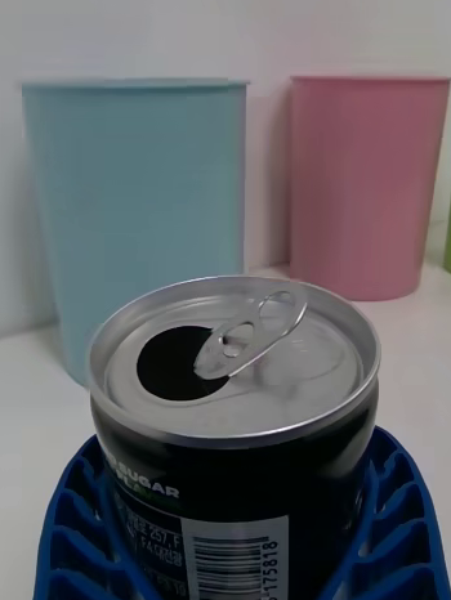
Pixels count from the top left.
- how far behind the point at (178, 269), depth-wise, is the point at (429, 156)?
- 13.8 cm, approximately.
- What's the distance to the point at (72, 450) from the camera position?
- Maybe 34.0 cm.
- How far apart, point to point, are the point at (144, 231) and the point at (429, 156)?
- I get 31.3 cm.
- Camera-to-point at (446, 84) range?
- Somewhere near 45.9 cm.
